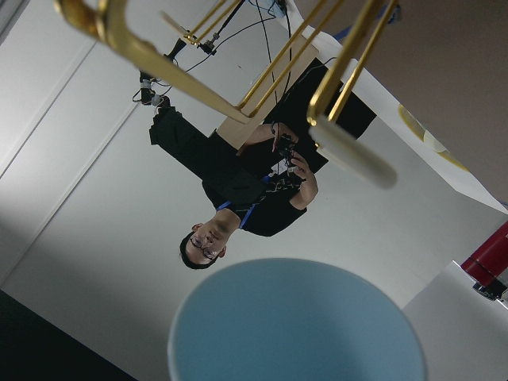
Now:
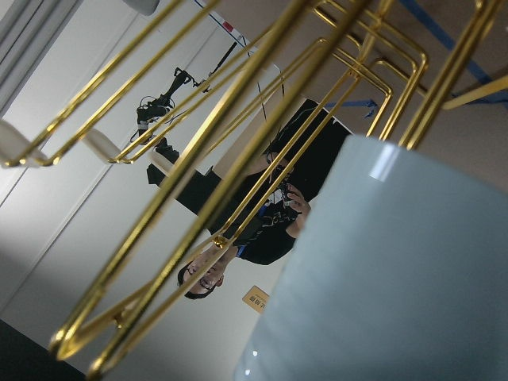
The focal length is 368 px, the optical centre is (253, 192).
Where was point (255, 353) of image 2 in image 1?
moved
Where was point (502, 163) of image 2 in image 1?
out of view
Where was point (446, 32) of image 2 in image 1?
out of view
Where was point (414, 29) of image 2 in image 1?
out of view
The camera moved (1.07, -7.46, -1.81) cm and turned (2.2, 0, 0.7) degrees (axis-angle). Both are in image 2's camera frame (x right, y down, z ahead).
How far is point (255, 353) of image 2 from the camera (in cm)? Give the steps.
Match in image 1: it moved, so can't triangulate
Estimated depth: about 10.0 cm
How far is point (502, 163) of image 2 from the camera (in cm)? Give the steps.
Match in image 1: out of view, so can't triangulate
Estimated depth: about 27.7 cm
